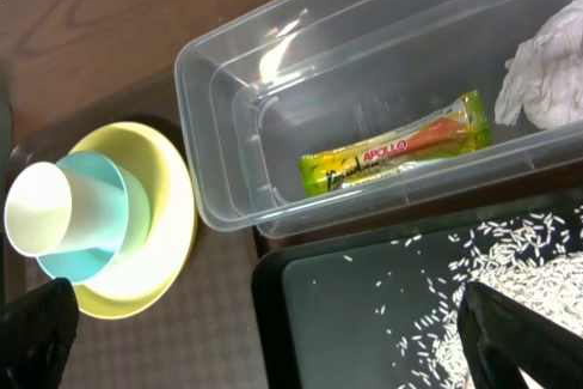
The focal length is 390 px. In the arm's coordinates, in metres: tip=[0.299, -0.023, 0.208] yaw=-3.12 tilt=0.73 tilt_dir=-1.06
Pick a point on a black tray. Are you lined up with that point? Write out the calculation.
Black tray: pixel (331, 348)
Where the gripper would land if lowered straight down: (376, 271)
Gap right in the picture ≈ -0.036 m
Gap up in the picture ≈ -0.058 m
Picture right, in the arm's axes = (cos(yaw), sin(yaw)) = (cos(-3.12), sin(-3.12)) = (-1.000, -0.022)
Picture up, in the arm's axes = (-sin(yaw), cos(yaw)) = (0.022, -1.000)
Move = gap right × picture right + gap up × picture up = -0.036 × (-1.000, -0.022) + (-0.058) × (0.022, -1.000) = (0.035, 0.059) m
Target = tip + move = (0.299, -0.023) + (0.035, 0.059) = (0.334, 0.036) m
Length of the move = √(0.035² + 0.059²) = 0.069 m
Lined up (within 0.02 m)? 0.069 ≥ 0.02, so no
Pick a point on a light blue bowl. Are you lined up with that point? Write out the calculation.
Light blue bowl: pixel (77, 265)
Where the gripper would land if lowered straight down: (376, 271)
Gap right in the picture ≈ -0.263 m
Gap up in the picture ≈ 0.001 m
Picture right, in the arm's axes = (cos(yaw), sin(yaw)) = (cos(-3.12), sin(-3.12)) = (-1.000, -0.022)
Picture up, in the arm's axes = (-sin(yaw), cos(yaw)) = (0.022, -1.000)
Move = gap right × picture right + gap up × picture up = -0.263 × (-1.000, -0.022) + 0.001 × (0.022, -1.000) = (0.263, 0.005) m
Target = tip + move = (0.299, -0.023) + (0.263, 0.005) = (0.562, -0.018) m
Length of the move = √(0.263² + 0.005²) = 0.263 m
Lined up (within 0.02 m)? 0.263 ≥ 0.02, so no
